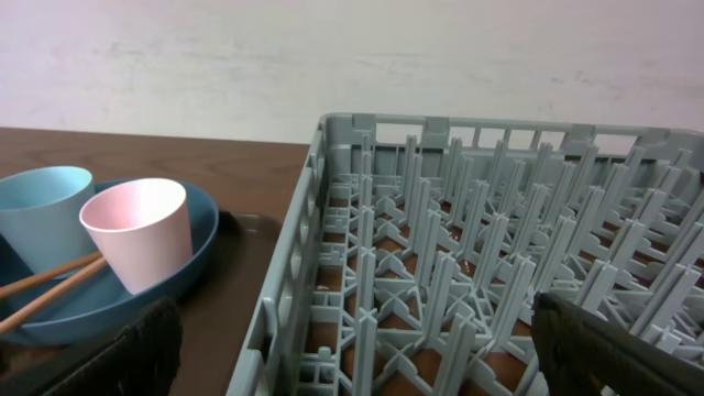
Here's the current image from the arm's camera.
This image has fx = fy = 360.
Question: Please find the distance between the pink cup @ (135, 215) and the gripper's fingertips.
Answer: around 28.5cm

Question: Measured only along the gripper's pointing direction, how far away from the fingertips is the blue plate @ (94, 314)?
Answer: around 11.0cm

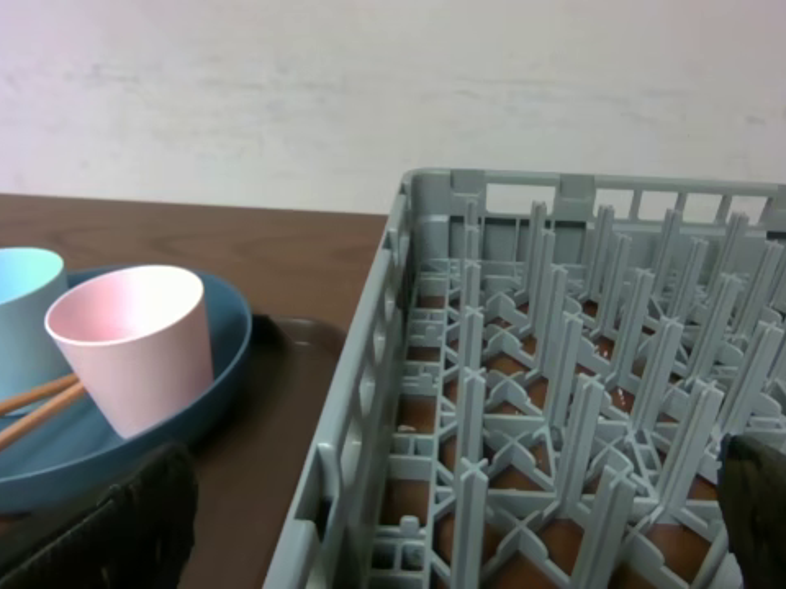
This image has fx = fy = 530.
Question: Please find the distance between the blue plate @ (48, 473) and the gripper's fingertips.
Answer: around 23.0cm

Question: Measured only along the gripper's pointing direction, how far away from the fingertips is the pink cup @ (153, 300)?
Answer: around 20.7cm

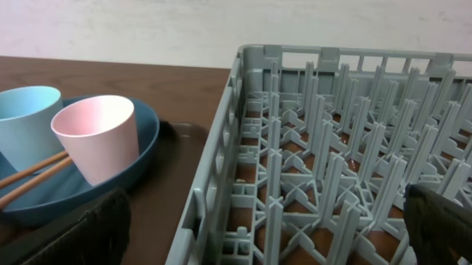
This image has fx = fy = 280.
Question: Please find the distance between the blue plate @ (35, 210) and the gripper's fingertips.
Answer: around 24.2cm

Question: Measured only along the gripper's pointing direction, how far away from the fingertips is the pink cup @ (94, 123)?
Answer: around 20.2cm

